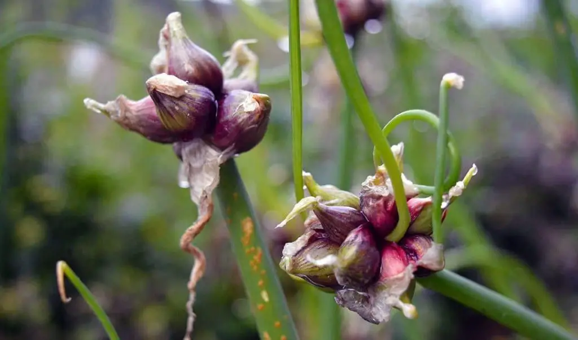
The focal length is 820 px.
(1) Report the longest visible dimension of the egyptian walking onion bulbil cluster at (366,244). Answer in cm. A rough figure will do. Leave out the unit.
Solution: 5
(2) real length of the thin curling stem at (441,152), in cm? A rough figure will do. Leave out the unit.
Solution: 4
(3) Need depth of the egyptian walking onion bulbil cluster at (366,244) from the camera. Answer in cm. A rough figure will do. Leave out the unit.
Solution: 20
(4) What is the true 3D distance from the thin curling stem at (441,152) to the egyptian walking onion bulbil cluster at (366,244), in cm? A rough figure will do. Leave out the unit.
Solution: 3
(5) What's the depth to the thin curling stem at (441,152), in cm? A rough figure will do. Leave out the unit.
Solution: 19
